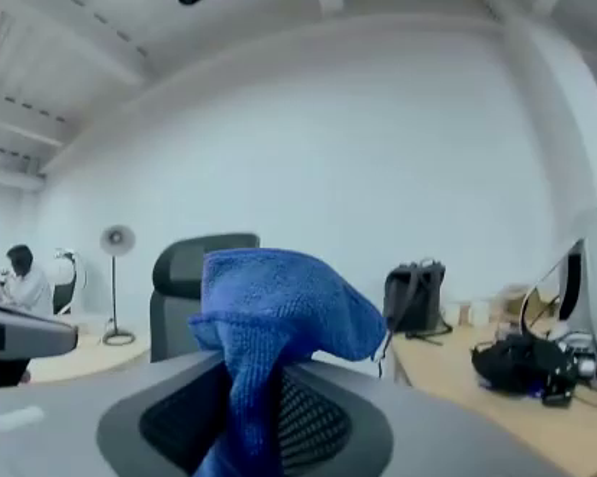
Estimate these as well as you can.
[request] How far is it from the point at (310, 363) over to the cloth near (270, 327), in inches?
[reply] 1.0 inches
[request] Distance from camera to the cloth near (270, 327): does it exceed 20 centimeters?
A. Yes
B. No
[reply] B
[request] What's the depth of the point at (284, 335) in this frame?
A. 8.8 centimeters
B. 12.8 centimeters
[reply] A
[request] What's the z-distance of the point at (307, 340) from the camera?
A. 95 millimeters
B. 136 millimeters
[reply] A
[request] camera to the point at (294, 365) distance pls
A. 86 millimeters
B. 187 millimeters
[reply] A
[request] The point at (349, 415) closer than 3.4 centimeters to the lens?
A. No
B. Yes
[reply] A
